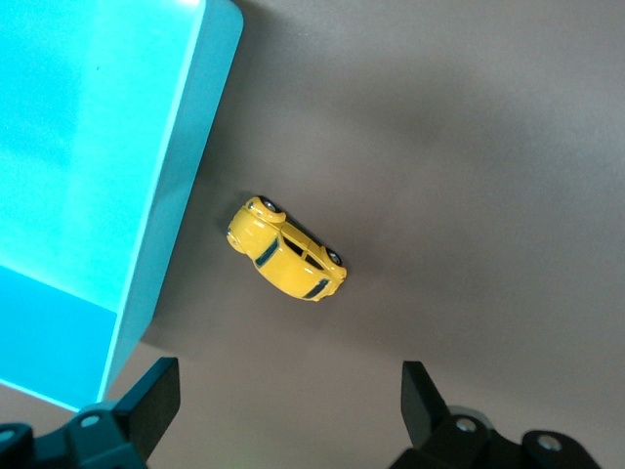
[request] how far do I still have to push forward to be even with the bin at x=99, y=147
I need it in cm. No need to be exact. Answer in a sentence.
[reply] The bin at x=99, y=147 lies ahead of the gripper tips, along the gripper axis, by 15 cm.
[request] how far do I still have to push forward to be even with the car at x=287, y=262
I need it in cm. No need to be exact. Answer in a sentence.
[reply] The car at x=287, y=262 lies ahead of the gripper tips, along the gripper axis, by 13 cm.
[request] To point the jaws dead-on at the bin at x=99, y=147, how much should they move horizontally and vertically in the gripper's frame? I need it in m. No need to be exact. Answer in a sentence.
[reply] To line the gripper up with the bin at x=99, y=147 in its own frame, it should move 0.16 m to the left and 0.12 m up.
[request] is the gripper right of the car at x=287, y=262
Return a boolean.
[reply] True
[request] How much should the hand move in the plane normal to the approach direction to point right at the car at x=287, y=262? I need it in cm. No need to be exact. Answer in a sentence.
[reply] To center the car at x=287, y=262 on the tool axis, the gripper moves 1 cm to the left and 3 cm up.
